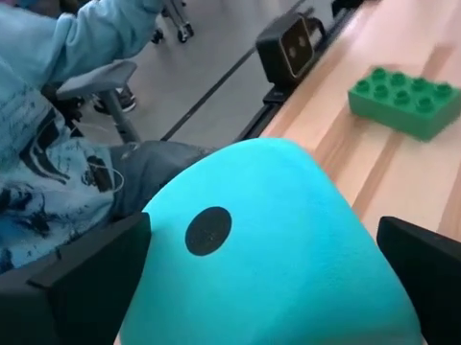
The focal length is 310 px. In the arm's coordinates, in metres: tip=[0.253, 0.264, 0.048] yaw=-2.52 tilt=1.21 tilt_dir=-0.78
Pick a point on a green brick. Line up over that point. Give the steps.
Green brick: at (405, 99)
Spot straight below the gripper: (267, 226)
Error right in the image ≈ 0.083 m
Error up in the image ≈ 0.109 m
Image right, in the arm's axes = (cos(yaw), sin(yaw)) = (cos(-2.52), sin(-2.52)) = (-0.813, -0.582)
Image up, in the arm's axes = (-sin(yaw), cos(yaw)) = (0.582, -0.813)
Move = error right × image right + error up × image up = 0.083 × (-0.813, -0.582) + 0.109 × (0.582, -0.813) = (-0.004, -0.137) m
New position = tip + move = (0.253, 0.264) + (-0.004, -0.137) = (0.249, 0.127) m
Distance to move = √((-0.004)² + (-0.137)²) = 0.137 m
Lined up before moving (within 0.02 m)? 0.137 ≥ 0.02, so no
